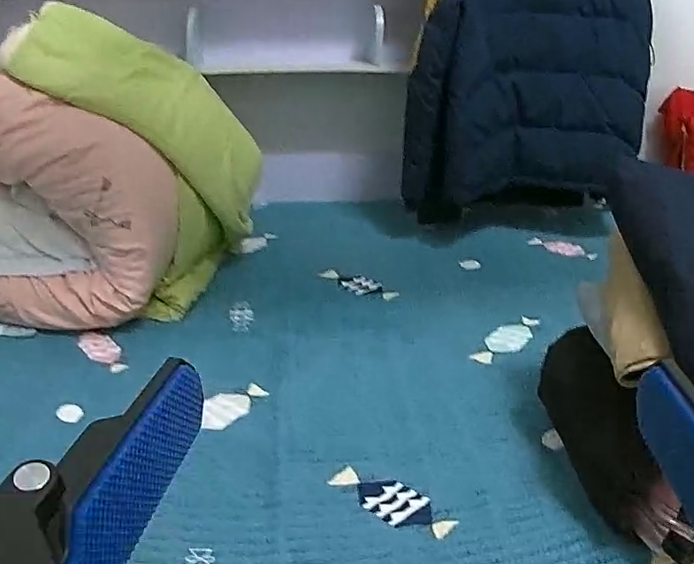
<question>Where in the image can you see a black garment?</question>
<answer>(594, 424)</answer>
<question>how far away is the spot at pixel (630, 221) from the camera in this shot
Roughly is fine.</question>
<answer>528 mm</answer>
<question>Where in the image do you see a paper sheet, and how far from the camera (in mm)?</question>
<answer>Not in view</answer>
